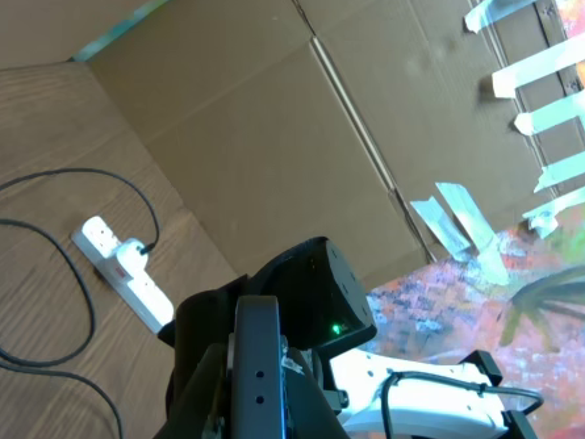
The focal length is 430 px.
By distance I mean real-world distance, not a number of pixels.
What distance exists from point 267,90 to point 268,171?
0.590 feet

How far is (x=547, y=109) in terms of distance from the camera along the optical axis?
0.919 m

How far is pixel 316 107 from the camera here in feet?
3.006

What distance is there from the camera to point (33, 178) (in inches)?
22.81

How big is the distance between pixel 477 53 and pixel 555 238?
479 mm

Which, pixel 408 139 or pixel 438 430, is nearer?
pixel 438 430

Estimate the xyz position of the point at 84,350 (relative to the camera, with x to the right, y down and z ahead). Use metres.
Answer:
(-0.263, 0.166, 0.522)

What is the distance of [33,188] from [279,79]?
528 millimetres

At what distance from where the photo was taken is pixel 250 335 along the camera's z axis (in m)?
0.087

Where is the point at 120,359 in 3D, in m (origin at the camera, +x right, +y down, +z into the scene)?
(-0.237, 0.193, 0.573)

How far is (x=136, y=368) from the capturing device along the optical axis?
0.592 m

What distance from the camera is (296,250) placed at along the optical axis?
0.259 meters

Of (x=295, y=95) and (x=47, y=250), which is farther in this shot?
(x=295, y=95)

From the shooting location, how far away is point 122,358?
57.7cm

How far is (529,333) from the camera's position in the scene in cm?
115.1

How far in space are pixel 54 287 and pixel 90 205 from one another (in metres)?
0.184

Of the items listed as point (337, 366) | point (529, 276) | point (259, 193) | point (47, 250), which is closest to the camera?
point (337, 366)

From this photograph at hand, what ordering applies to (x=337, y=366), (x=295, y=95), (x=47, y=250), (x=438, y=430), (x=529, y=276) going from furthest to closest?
(x=529, y=276)
(x=295, y=95)
(x=47, y=250)
(x=438, y=430)
(x=337, y=366)

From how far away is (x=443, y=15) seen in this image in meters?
0.845

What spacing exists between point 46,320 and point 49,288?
0.044 metres

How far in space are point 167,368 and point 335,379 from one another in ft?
1.384

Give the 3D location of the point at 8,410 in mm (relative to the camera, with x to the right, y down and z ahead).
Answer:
(-281, 189, 401)

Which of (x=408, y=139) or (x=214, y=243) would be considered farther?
(x=214, y=243)
